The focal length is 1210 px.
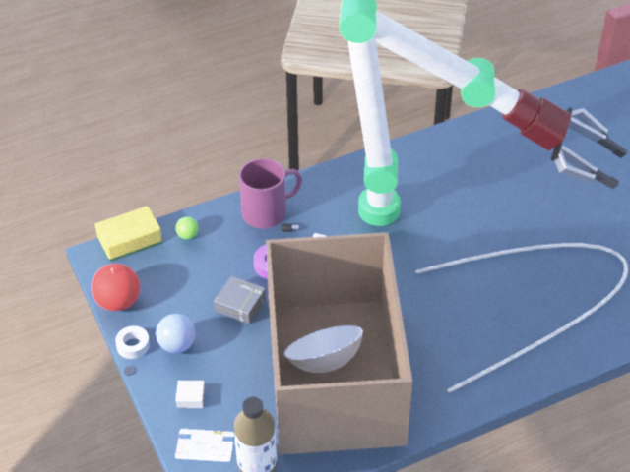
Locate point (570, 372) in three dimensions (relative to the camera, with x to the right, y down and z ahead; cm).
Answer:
(42.0, 22.4, 198.2)

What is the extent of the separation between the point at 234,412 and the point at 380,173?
0.498 metres

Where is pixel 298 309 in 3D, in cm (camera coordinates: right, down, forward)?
(-2.8, 12.6, 207.4)

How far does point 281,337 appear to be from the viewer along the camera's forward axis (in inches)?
80.00

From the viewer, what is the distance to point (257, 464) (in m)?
1.814

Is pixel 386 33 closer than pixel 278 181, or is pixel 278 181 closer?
pixel 386 33

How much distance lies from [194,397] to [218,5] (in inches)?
88.33

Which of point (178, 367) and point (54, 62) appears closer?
point (178, 367)

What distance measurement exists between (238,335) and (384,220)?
14.14 inches

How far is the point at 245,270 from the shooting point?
2139 mm

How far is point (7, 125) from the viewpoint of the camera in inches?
139.23

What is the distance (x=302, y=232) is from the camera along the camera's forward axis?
7.223 feet

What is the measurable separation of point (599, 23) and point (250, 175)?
2.017m

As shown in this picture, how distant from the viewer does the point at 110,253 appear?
214.0 cm

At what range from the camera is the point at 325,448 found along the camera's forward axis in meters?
1.876

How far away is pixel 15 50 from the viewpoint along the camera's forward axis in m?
3.775

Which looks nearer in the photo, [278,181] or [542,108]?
[542,108]
